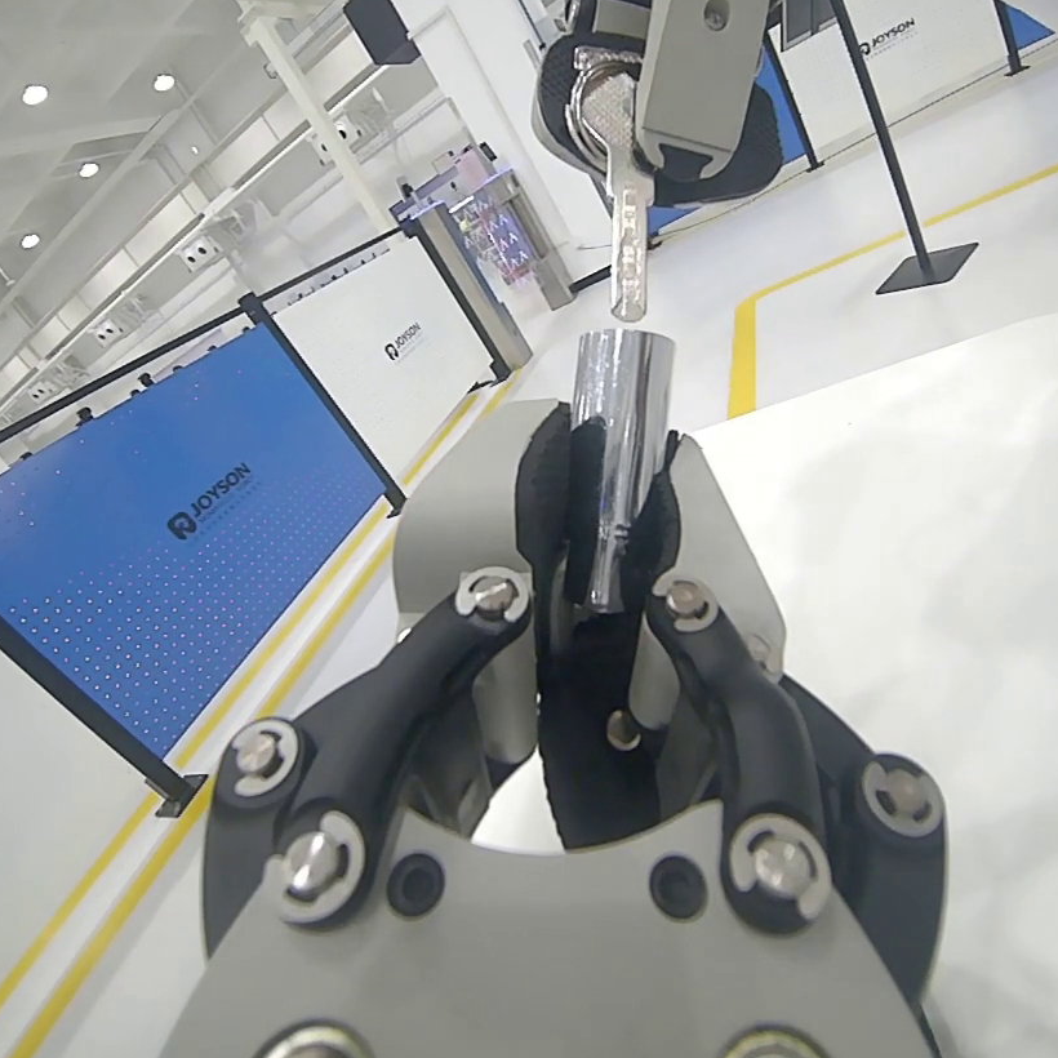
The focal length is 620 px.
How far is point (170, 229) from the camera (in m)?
5.920
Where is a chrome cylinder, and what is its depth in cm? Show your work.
Position in the image: (622, 377)
Edge pixels: (602, 612), (627, 329)
Apparent span = sqrt((627 - 602)^2 + (612 - 329)^2) = 284 px
Physical span: about 5.2 cm
Distance = focal length * physical span / apparent span = 620 * 5.2 / 284 = 11.4 cm
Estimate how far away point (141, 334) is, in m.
5.894
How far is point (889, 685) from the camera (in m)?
0.343
